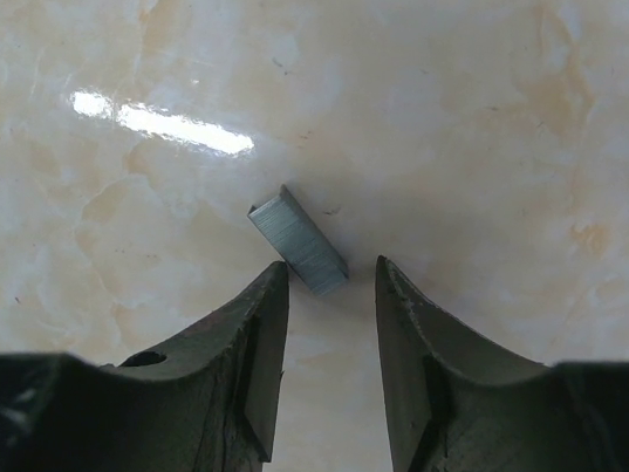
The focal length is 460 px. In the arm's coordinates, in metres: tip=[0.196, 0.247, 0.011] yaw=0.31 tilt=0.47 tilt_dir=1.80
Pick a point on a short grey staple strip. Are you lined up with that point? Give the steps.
Short grey staple strip: pixel (281, 220)
Spot straight below the gripper: (331, 272)
Gap right in the picture ≈ -0.015 m
Gap up in the picture ≈ 0.018 m
Picture right, in the arm's axes = (cos(yaw), sin(yaw)) = (cos(0.31), sin(0.31)) = (0.952, 0.305)
Picture up, in the arm's axes = (-sin(yaw), cos(yaw)) = (-0.305, 0.952)
Move = gap right × picture right + gap up × picture up = -0.015 × (0.952, 0.305) + 0.018 × (-0.305, 0.952) = (-0.020, 0.013) m
Goal = tip + move = (0.196, 0.247) + (-0.020, 0.013) = (0.176, 0.260) m
Length of the move = √((-0.020)² + 0.013²) = 0.024 m
Lined up (within 0.02 m)? 0.024 ≥ 0.02, so no
